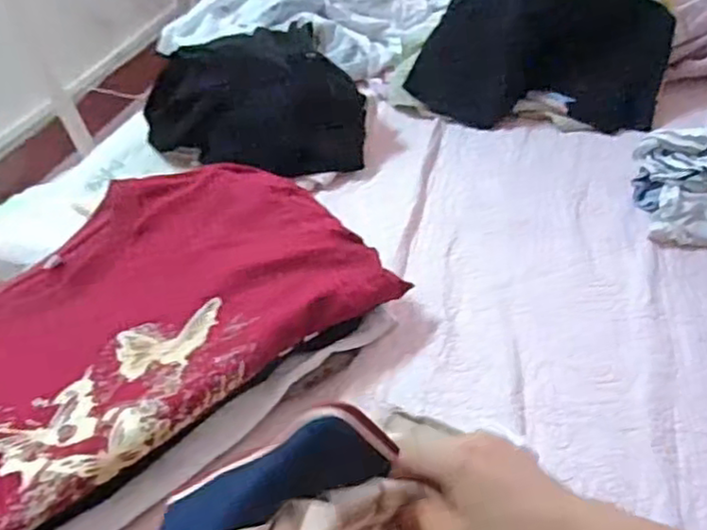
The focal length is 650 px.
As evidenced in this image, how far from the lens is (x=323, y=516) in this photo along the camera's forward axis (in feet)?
1.021

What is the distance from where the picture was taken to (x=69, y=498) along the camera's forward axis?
475 millimetres

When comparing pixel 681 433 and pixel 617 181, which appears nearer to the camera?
pixel 681 433

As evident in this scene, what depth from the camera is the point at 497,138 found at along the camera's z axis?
0.872m

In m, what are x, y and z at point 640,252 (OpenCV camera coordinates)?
(0.302, -0.015, 0.642)

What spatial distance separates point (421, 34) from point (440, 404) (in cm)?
59.0

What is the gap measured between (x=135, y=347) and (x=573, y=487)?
36.1 centimetres

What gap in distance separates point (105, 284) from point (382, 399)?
25.7 centimetres

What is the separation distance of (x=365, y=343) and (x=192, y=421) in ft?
0.512

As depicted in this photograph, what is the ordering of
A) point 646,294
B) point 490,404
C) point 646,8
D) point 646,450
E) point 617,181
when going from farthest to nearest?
point 646,8, point 617,181, point 646,294, point 490,404, point 646,450

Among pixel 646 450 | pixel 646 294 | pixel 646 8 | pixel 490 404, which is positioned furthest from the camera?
pixel 646 8

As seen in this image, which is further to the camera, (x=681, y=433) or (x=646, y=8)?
(x=646, y=8)

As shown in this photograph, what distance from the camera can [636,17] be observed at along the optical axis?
2.730 ft

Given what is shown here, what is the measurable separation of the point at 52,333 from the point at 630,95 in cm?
72.0

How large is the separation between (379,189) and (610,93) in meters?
0.353

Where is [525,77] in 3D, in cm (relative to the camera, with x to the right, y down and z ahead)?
(23.9, -26.0, 88.8)

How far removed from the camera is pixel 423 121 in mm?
928

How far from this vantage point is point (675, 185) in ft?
2.163

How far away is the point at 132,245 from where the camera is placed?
652mm

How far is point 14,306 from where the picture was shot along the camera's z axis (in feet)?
2.006

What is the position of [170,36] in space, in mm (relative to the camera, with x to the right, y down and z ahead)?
(-251, -334, 1086)

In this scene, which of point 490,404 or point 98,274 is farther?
point 98,274

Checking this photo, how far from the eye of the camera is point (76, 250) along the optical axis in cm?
66.0
